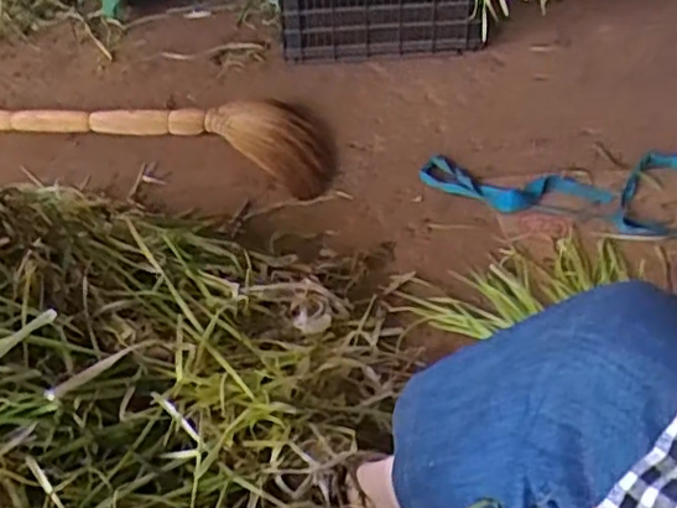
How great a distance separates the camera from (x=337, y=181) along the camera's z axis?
125.3 cm

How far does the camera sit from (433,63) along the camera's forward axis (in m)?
1.490

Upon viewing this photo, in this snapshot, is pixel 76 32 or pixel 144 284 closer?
pixel 144 284

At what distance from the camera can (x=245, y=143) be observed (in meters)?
1.308

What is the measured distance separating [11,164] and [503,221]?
2.995 feet

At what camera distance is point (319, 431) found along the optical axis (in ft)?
2.565

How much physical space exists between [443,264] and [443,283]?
0.140ft

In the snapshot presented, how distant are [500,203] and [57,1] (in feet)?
4.300

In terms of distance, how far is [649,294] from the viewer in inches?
17.89

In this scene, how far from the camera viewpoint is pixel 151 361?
0.779 m

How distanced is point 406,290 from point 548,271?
0.703 ft

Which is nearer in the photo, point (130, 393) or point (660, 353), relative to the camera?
point (660, 353)

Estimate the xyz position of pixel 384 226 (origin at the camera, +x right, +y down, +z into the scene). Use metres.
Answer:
(0.074, -0.045, 1.165)

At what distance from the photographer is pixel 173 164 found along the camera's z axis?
4.542 feet

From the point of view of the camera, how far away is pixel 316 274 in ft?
3.413

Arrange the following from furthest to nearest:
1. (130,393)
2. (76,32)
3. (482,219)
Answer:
(76,32) → (482,219) → (130,393)

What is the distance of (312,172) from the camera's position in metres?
1.237

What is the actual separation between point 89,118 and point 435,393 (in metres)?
0.991

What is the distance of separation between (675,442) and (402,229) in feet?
2.889

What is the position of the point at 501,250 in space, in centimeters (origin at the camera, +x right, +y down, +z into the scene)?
(25.0, -0.5, 110.8)

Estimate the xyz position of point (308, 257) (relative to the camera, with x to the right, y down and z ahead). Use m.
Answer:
(-0.047, 0.005, 1.132)

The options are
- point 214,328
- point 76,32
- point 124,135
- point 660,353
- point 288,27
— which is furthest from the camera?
point 76,32

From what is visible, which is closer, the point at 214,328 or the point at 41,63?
the point at 214,328
